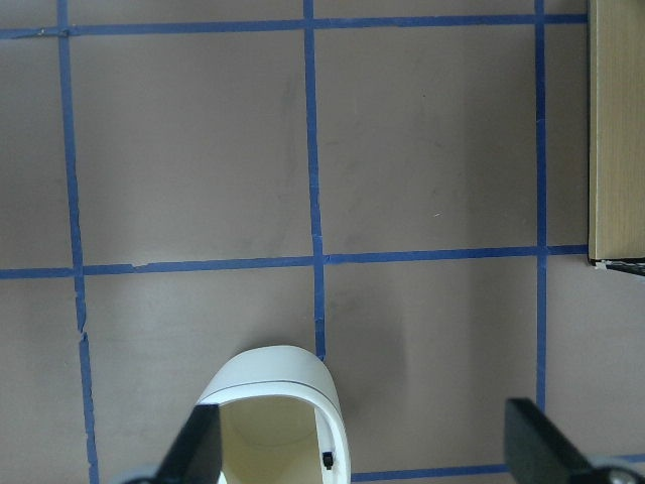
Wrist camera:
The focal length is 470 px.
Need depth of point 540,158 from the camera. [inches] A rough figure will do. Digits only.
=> 19
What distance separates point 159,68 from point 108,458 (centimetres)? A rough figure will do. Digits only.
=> 41
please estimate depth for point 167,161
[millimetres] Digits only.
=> 464
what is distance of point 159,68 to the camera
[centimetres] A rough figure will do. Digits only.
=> 46
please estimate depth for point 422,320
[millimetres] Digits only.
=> 489
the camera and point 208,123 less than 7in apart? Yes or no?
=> no
